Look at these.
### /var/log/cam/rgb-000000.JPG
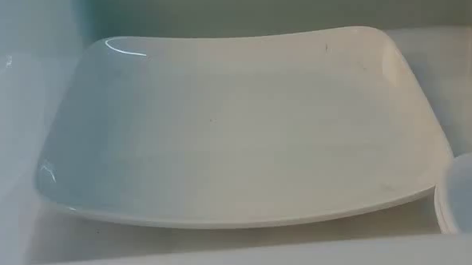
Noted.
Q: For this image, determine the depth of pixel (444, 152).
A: about 409 mm
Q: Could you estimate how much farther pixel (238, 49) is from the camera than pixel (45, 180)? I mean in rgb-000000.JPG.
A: about 174 mm
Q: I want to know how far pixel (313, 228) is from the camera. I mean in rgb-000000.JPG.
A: about 379 mm
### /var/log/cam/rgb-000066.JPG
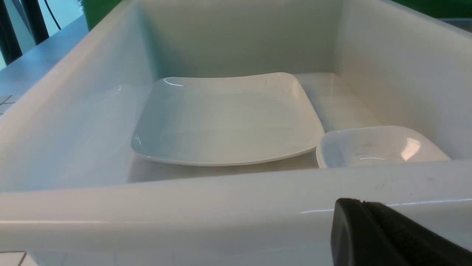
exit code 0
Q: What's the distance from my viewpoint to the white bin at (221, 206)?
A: about 137 mm
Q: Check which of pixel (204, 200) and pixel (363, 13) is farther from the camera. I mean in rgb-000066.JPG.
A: pixel (363, 13)
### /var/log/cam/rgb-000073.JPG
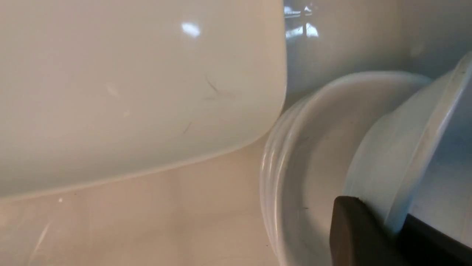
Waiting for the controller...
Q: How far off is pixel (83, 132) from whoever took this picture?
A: about 168 mm
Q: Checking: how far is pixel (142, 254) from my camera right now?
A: about 189 mm
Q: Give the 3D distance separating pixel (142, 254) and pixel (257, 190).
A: about 76 mm
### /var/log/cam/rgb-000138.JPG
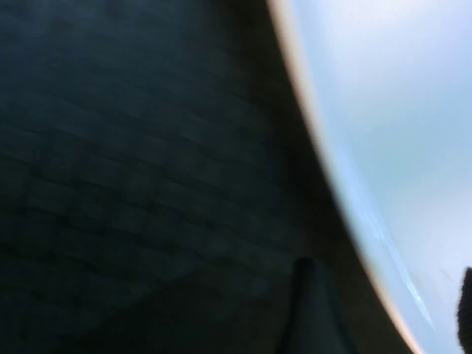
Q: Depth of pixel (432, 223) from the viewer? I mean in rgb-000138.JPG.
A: about 184 mm
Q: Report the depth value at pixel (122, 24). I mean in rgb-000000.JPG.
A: about 614 mm
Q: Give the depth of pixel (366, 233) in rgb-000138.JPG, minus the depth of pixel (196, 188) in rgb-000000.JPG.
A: -247 mm
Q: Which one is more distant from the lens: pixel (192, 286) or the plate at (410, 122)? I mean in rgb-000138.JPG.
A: the plate at (410, 122)
